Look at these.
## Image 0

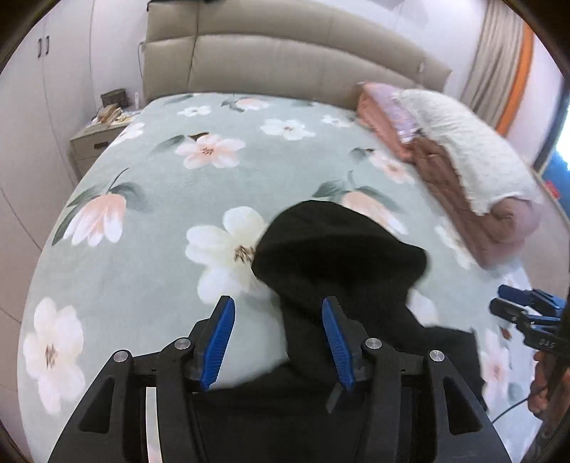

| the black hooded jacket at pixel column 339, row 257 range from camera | 28.4 centimeters |
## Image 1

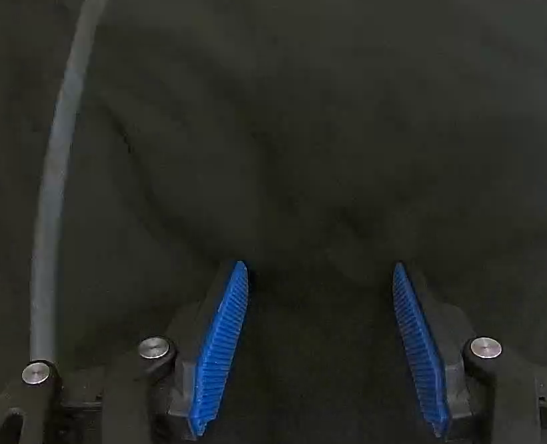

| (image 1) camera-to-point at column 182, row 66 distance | 15.6 centimeters |
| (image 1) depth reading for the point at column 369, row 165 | 15.1 centimeters |
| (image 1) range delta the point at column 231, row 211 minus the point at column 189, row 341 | 5.6 centimeters |
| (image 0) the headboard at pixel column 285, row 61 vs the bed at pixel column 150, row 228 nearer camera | the bed |
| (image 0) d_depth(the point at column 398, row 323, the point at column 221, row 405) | 8.2 centimeters |
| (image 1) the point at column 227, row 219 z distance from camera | 14.2 centimeters |
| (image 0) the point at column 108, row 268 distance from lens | 28.0 centimeters |
